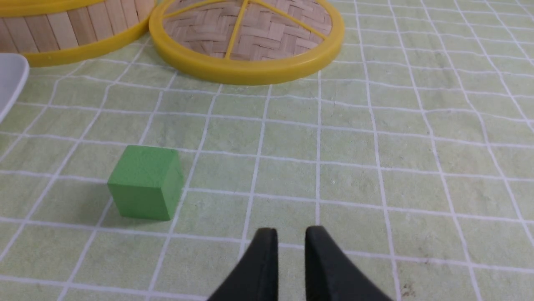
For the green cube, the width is five centimetres.
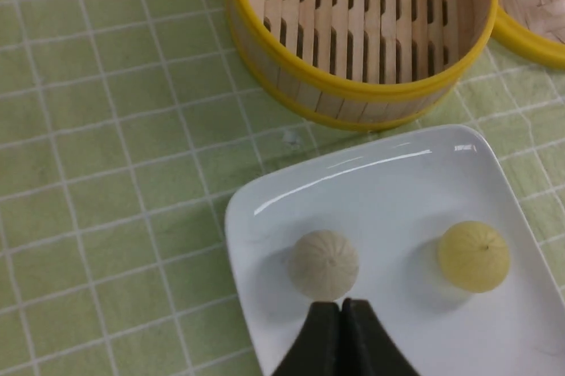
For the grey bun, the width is five centimetres.
